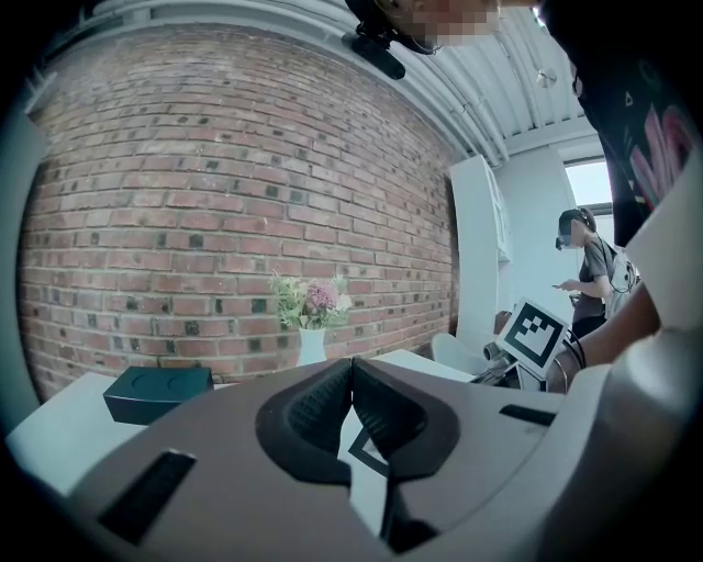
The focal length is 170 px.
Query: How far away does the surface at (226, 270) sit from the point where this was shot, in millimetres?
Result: ~408 millimetres.
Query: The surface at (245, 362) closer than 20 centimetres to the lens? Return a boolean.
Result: False
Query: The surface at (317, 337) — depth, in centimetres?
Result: ~35.2 centimetres.
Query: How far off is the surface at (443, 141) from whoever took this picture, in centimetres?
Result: ~121.0 centimetres.
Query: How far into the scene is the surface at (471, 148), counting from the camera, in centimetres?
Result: ~138.9 centimetres.
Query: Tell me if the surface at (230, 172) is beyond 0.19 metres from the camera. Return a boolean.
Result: True
